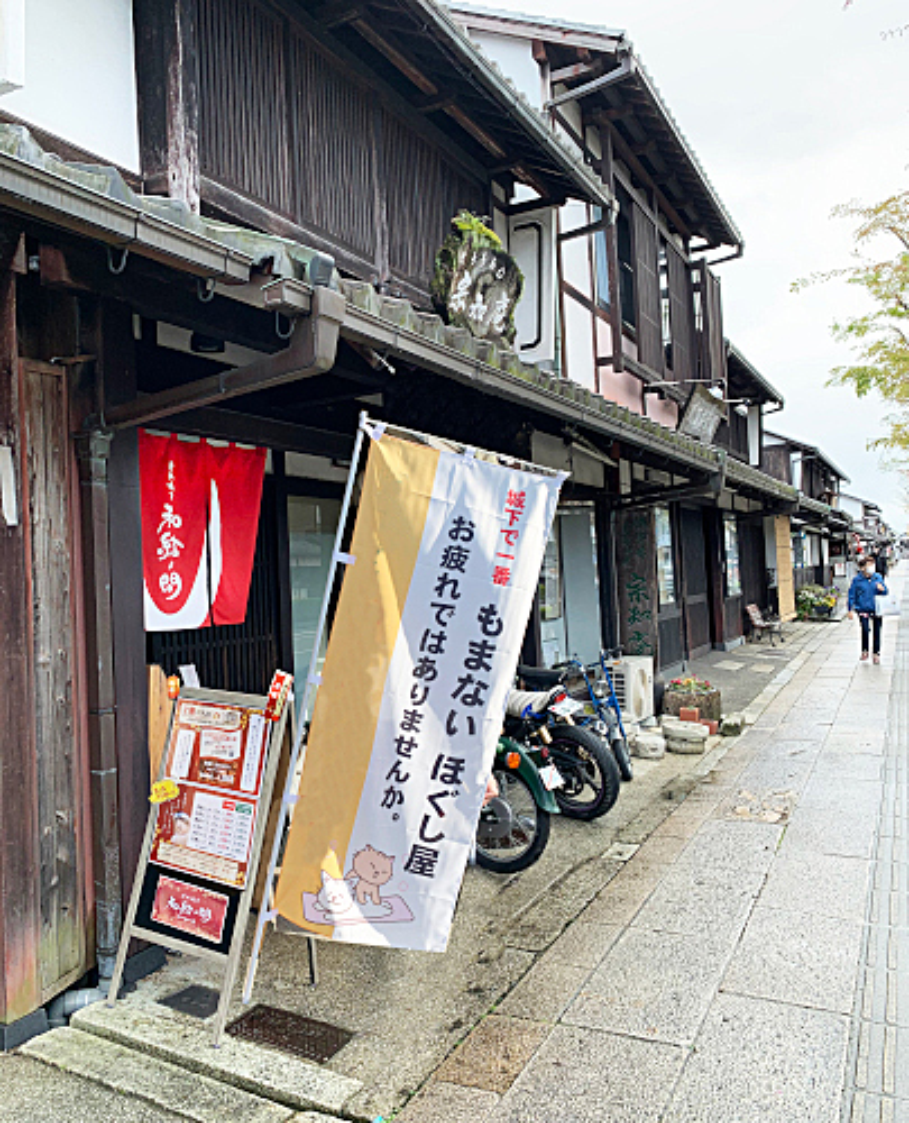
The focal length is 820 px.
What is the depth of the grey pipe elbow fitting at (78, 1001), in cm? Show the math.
Endpoints: (48, 1023), (108, 981)
Physical span: about 38.4 cm
Apparent span = sqrt((108 - 48)^2 + (1023 - 981)^2) = 73 px
Distance from the camera = focal length * physical span / apparent span = 820 * 38.4 / 73 = 431.3 cm
